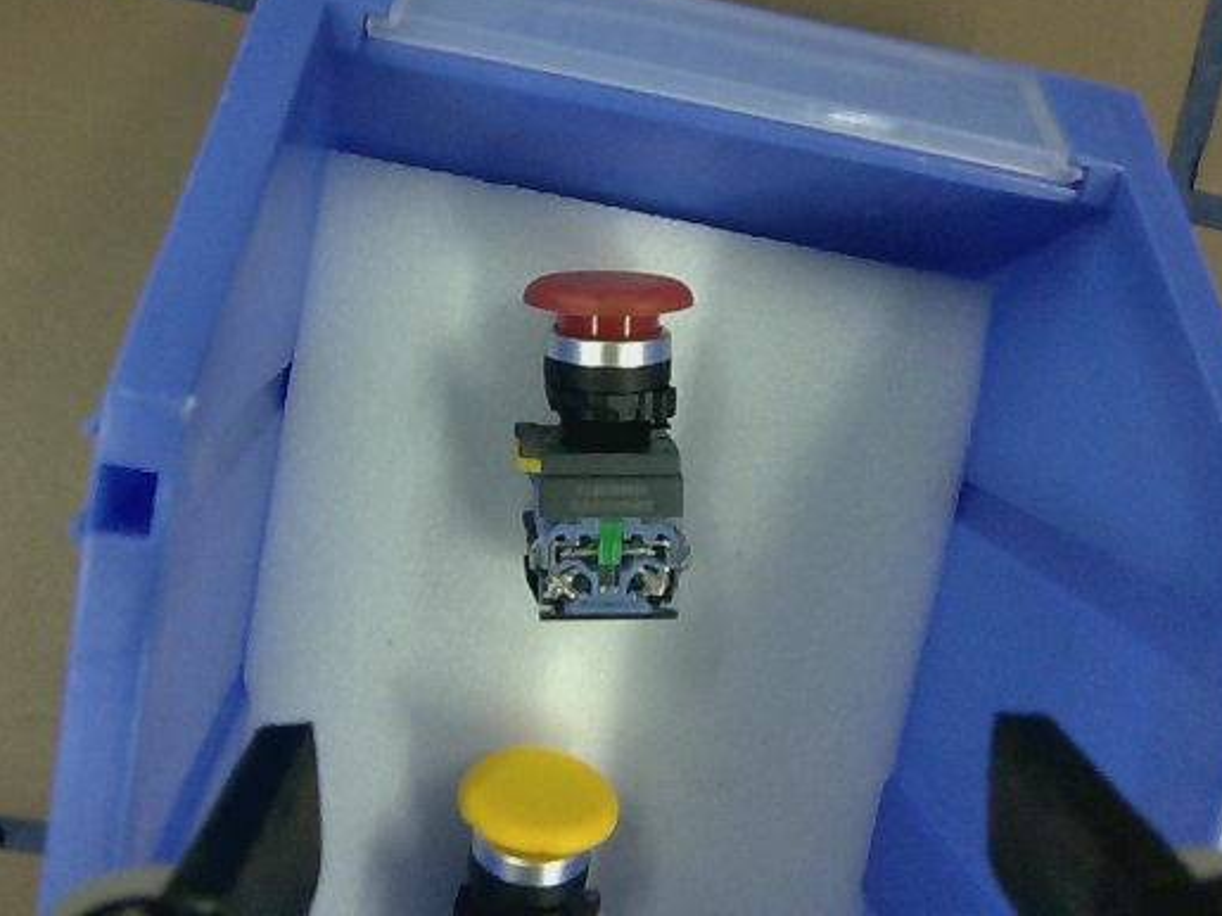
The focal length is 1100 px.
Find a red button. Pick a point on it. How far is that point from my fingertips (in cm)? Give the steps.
Where the fingertips would meet: pixel (648, 743), depth ≈ 16.0 cm
Red button: pixel (596, 304), depth ≈ 23.7 cm
Forward = object depth - fingertip depth = 23.7 - 16.0 = 7.7 cm
Right of the fingertips ≈ -0.5 cm
Down from the fingertips ≈ -6.7 cm
Total distance = √(forward² + right² + down²) = √(7.7² + (-0.5)² + (-6.7)²) = 10.2 cm
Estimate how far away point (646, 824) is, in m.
0.29
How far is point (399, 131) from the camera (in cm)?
25.0
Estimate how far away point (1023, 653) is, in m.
0.25
